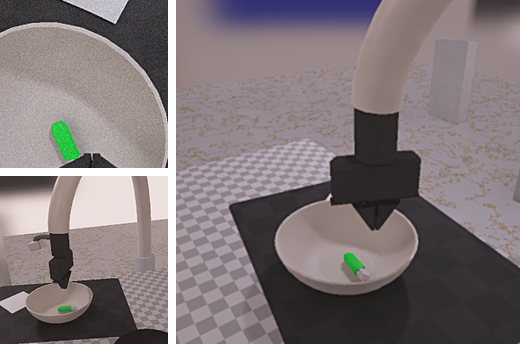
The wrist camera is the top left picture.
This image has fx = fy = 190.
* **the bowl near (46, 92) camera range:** 18.0cm
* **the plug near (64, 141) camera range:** 17.1cm
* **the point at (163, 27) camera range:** 16.5cm
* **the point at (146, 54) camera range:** 17.1cm
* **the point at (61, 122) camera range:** 17.4cm
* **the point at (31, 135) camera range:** 18.8cm
